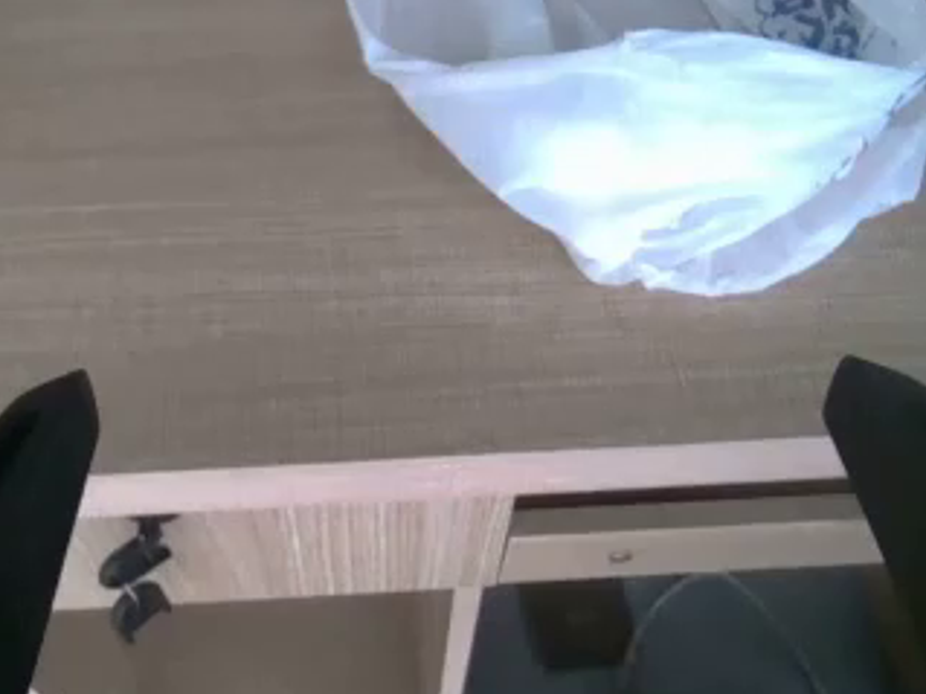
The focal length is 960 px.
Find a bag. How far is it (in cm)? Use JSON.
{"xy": [663, 56], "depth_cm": 30.5}
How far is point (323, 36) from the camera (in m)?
0.444
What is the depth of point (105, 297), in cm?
35.7
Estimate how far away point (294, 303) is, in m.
0.356
